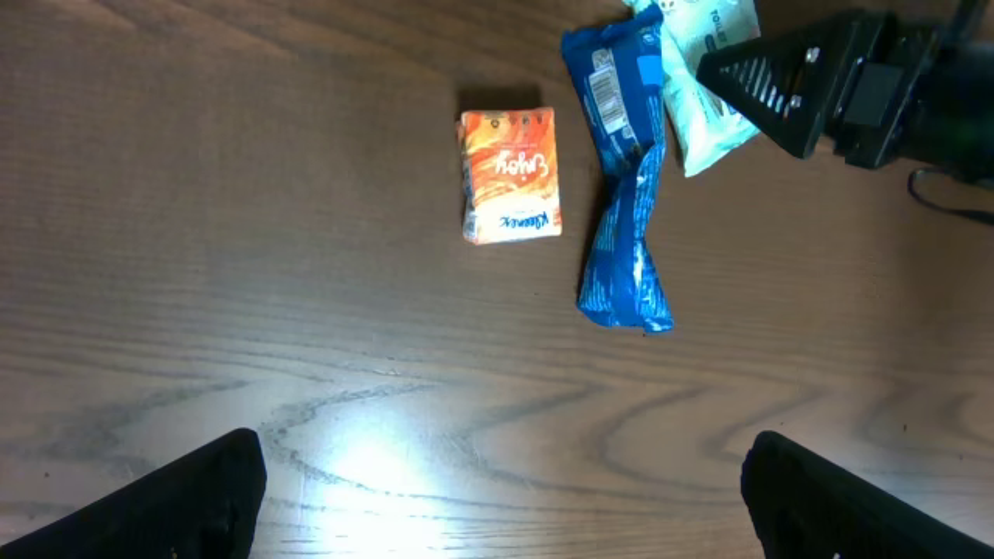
Straight-line distance, gripper fingertips to the barcode at x=606, y=87?
251mm
